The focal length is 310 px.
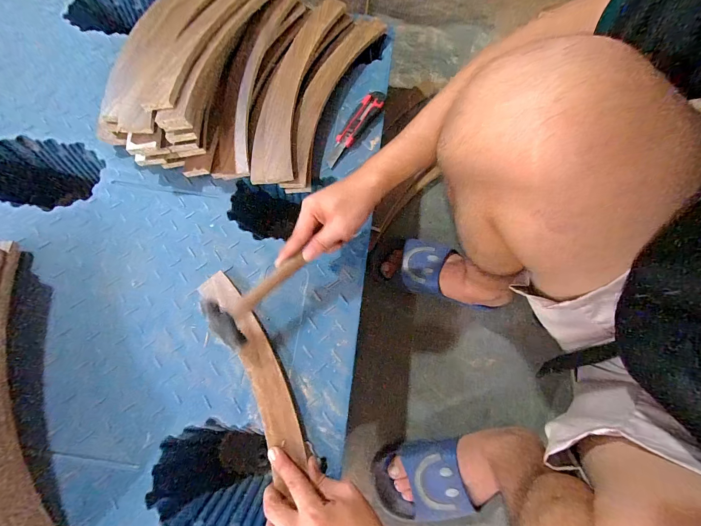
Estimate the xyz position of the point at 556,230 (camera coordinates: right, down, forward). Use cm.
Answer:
(14.6, -2.3, 21.6)

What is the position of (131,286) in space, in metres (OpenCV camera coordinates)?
(-0.343, 0.036, 0.479)

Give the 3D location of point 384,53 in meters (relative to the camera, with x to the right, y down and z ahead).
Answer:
(0.073, -0.453, 0.662)

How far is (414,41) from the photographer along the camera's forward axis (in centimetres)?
85.1

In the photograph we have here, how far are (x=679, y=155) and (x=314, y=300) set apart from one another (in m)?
0.415

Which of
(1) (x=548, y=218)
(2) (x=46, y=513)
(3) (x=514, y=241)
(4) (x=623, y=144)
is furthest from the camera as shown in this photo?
(2) (x=46, y=513)

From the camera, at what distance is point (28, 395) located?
428 millimetres

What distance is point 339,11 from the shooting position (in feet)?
2.063

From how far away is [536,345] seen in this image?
588mm

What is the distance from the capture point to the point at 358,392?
583mm

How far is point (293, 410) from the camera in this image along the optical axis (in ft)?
1.411

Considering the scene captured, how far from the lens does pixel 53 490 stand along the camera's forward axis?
0.404 metres

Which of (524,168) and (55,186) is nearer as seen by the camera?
(524,168)

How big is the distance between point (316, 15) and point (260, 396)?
2.370ft

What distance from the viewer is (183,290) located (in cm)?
48.2

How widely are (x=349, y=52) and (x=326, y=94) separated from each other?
109mm

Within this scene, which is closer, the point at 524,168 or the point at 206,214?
the point at 524,168

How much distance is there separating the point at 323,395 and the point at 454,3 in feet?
3.771

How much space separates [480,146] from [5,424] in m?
0.637

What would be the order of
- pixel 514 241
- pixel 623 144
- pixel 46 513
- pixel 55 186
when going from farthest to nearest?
1. pixel 55 186
2. pixel 46 513
3. pixel 514 241
4. pixel 623 144

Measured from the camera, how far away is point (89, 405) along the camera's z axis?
0.432 meters

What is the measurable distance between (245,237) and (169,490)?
1.203 feet

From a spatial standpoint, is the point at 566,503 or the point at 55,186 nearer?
the point at 566,503
